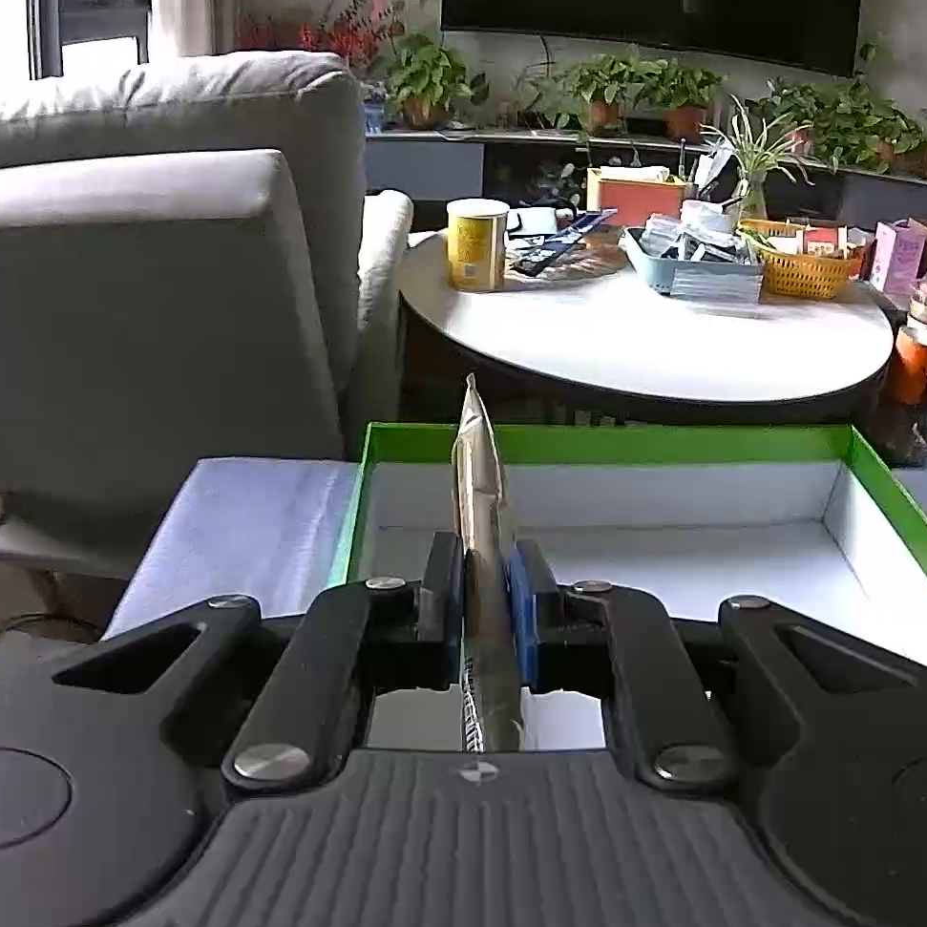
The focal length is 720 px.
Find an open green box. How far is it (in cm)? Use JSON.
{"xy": [900, 502], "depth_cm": 32.3}
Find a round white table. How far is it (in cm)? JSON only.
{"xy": [652, 340], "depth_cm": 87.0}
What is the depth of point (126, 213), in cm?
45.0
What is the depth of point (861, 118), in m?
2.297
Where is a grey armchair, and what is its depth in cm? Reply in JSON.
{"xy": [98, 283], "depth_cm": 49.5}
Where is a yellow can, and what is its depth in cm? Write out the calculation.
Location: (477, 244)
Endpoints: (472, 291), (479, 199)
Size in pixels = √((479 - 472)² + (291 - 199)²) = 92 px
True size ≈ 13.0 cm
Depth = focal length × true size / size in pixels = 720 × 13.0 / 92 = 101.7 cm
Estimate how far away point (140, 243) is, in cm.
46.7
